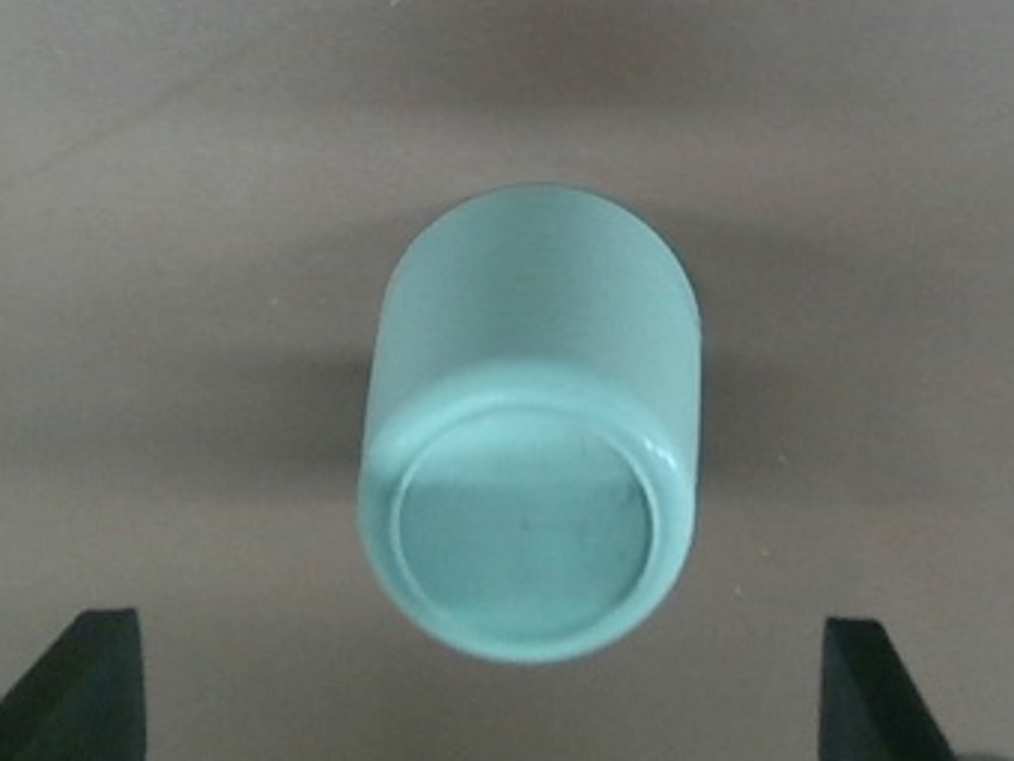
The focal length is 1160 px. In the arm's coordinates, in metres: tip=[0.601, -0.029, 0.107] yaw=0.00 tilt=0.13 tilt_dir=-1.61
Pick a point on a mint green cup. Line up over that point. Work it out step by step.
Mint green cup: at (526, 481)
Spot straight below the gripper: (506, 534)
Gap right in the picture ≈ 0.004 m
Gap up in the picture ≈ 0.010 m
Picture right, in the arm's axes = (cos(yaw), sin(yaw)) = (cos(0.00), sin(0.00)) = (1.000, 0.000)
Picture up, in the arm's axes = (-sin(yaw), cos(yaw)) = (0.000, 1.000)
Move = gap right × picture right + gap up × picture up = 0.004 × (1.000, 0.000) + 0.010 × (0.000, 1.000) = (0.004, 0.010) m
Target = tip + move = (0.601, -0.029) + (0.004, 0.010) = (0.605, -0.019) m
Length of the move = √(0.004² + 0.010²) = 0.011 m
Lined up before the move (within 0.02 m)? 0.011 < 0.02, so yes
